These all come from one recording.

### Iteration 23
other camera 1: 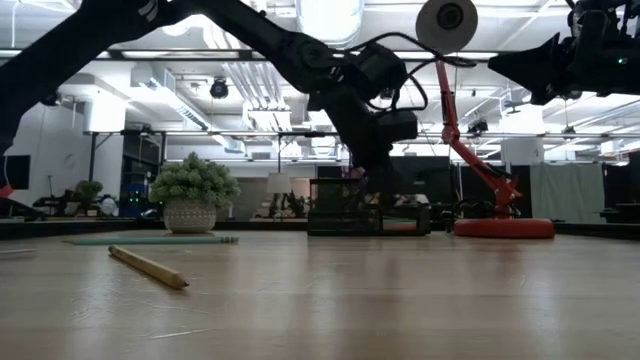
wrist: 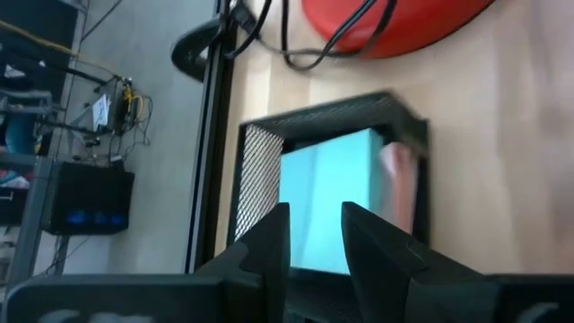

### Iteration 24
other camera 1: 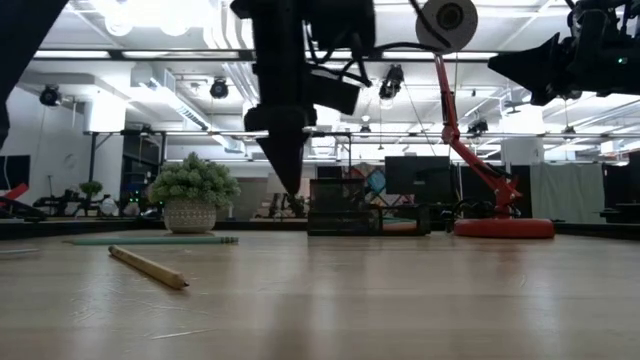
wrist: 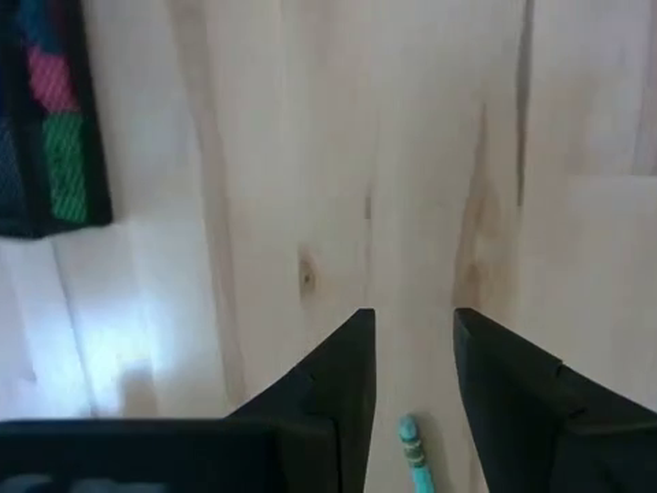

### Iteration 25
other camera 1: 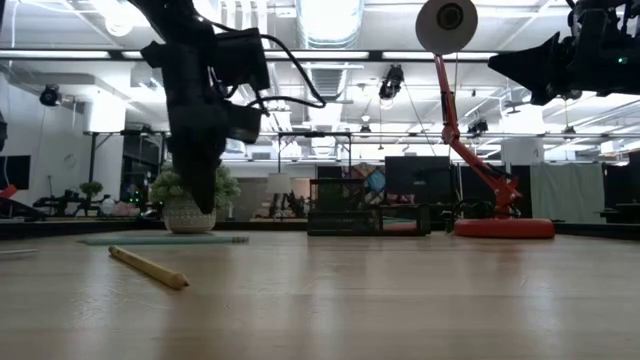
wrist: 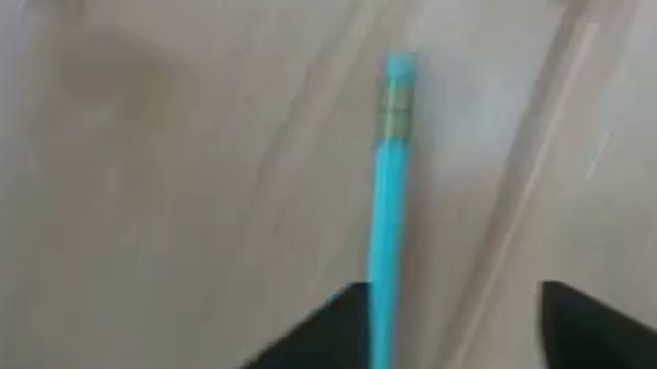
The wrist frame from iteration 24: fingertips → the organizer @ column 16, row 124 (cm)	19.7
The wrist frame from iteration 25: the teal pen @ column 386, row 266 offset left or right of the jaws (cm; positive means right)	-1.5
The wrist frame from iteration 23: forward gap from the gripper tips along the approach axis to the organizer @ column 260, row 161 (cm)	9.4
